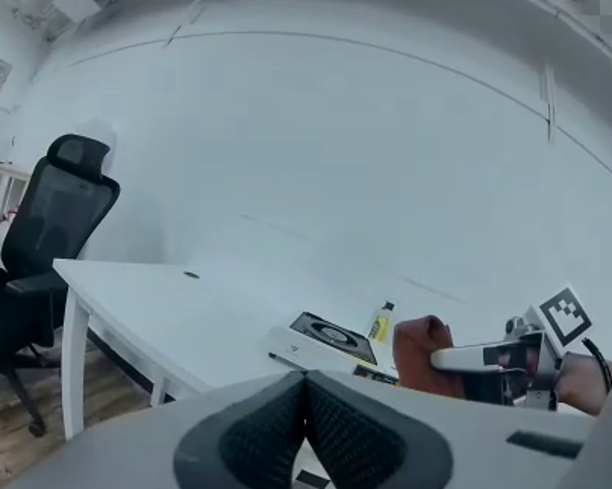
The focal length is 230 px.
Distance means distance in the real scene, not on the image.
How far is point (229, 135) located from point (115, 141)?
90.0 centimetres

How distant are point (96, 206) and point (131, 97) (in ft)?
3.537

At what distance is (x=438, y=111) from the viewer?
901 millimetres

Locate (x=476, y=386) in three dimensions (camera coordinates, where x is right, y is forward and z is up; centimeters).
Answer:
(20.6, 20.8, -16.6)

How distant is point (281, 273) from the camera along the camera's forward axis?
916 millimetres

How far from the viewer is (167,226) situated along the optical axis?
1.028 metres

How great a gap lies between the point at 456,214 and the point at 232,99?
3.937ft

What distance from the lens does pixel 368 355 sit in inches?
20.07

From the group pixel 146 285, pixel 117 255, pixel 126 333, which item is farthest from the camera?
pixel 117 255

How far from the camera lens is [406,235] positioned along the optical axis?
2.826ft

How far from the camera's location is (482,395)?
205mm

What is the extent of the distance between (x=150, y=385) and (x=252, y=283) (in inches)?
32.38

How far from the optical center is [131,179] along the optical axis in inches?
43.82

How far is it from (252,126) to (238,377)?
1.056m

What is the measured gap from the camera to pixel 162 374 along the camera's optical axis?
1.077ft

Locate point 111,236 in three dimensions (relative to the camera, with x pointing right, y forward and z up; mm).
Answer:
(-1129, 1089, 61)

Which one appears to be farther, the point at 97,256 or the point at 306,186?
the point at 97,256

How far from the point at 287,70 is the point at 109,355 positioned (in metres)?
1.876

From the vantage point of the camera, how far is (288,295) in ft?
2.952

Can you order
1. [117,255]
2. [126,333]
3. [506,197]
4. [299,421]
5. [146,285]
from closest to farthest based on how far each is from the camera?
[299,421], [126,333], [146,285], [506,197], [117,255]

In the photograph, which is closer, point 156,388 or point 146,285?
point 146,285

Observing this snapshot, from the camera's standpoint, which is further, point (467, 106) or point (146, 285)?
point (467, 106)

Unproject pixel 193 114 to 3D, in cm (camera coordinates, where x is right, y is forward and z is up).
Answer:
(-61.0, 109.7, 72.5)
